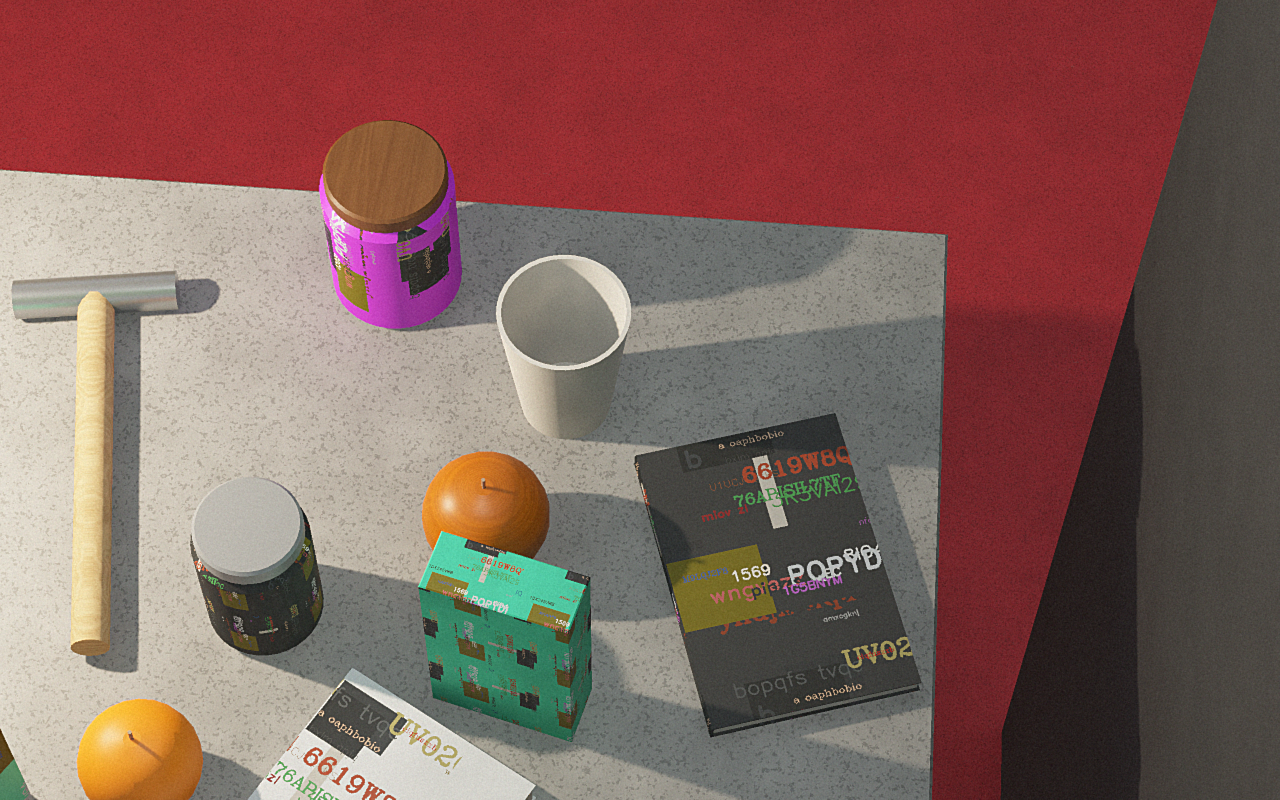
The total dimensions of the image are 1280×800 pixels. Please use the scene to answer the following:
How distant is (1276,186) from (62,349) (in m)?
0.85

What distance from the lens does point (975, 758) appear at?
9.090 ft

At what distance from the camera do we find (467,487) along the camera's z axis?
1836 millimetres

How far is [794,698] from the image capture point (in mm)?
1834

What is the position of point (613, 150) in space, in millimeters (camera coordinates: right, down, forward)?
(-28, -268, 3114)

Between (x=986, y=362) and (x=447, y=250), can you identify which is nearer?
(x=447, y=250)

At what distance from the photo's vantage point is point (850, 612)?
1.86m

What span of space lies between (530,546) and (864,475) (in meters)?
0.24

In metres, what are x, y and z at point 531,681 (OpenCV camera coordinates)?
(-0.066, 0.172, 1.768)

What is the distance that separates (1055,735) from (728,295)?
569 millimetres

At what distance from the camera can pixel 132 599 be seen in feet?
6.16

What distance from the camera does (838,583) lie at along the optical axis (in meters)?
1.87

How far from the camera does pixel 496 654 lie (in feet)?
5.75

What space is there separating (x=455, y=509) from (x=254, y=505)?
13.1 centimetres

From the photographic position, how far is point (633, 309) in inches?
78.33

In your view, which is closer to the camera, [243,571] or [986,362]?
[243,571]

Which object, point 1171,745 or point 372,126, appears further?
point 372,126
